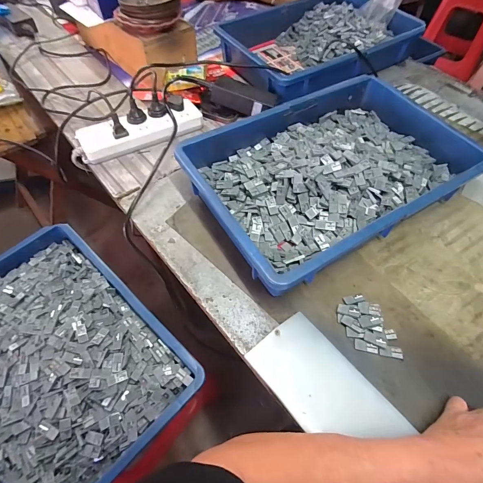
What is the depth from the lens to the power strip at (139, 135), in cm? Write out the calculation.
Opposite edges: (80, 149), (201, 112)
Actual size across the line of sight ≈ 24.5 cm
Apparent size = √((201 − 80)² + (149 − 112)²) = 127 px
Focal length ≈ 300 px
Depth = focal length × actual size ÷ apparent size = 300 × 24.5 ÷ 127 = 57.9 cm
